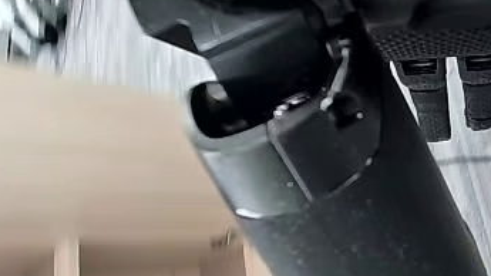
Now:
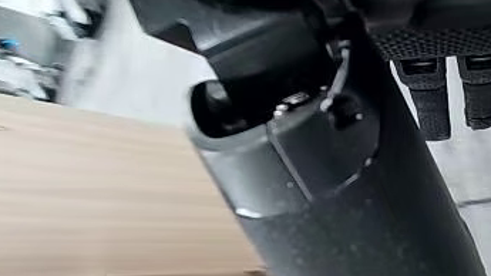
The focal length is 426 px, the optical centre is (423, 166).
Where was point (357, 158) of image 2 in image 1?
on the gripper
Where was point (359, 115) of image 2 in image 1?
on the gripper
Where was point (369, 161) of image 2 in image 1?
on the gripper
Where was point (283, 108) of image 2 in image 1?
on the gripper
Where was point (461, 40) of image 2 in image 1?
on the gripper
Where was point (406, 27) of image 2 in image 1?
on the gripper
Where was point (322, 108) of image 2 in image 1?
on the gripper
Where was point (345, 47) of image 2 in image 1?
on the gripper
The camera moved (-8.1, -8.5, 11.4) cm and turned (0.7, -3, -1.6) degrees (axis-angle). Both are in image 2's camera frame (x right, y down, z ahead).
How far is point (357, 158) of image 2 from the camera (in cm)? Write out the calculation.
Same point in image 1: it moves with the camera, so can't triangulate
Estimated depth ≈ 5.6 cm
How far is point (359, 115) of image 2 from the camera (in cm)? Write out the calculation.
Same point in image 1: it moves with the camera, so can't triangulate
Estimated depth ≈ 5.5 cm
